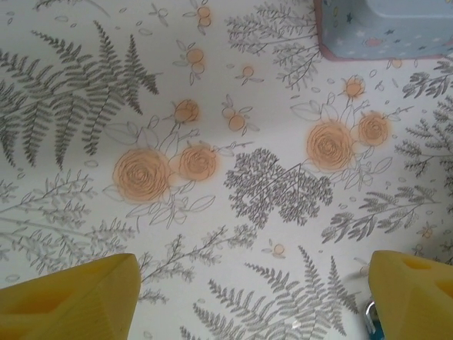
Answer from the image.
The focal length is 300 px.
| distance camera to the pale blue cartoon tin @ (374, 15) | 17.6 centimeters |
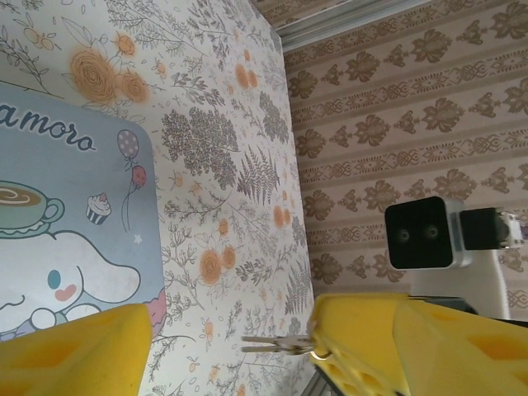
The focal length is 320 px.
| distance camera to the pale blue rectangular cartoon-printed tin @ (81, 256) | 15.1 centimeters |
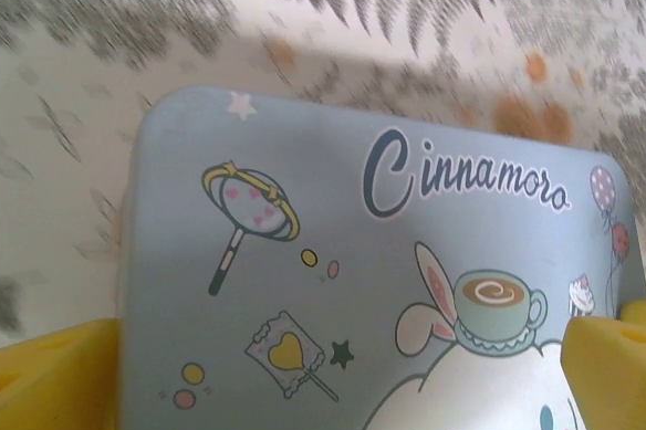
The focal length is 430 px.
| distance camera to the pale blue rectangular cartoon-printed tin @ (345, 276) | 9.4 centimeters |
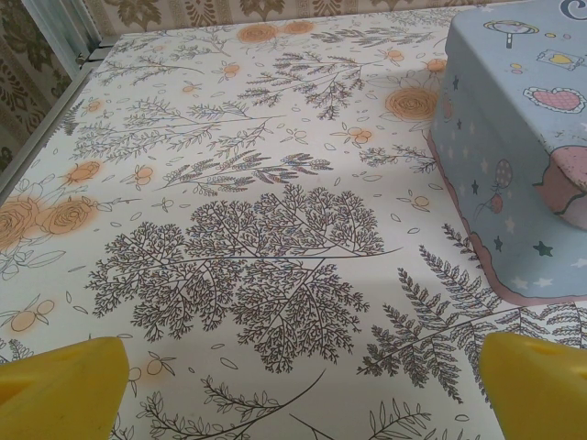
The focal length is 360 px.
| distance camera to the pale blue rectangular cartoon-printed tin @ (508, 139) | 13.6 centimeters |
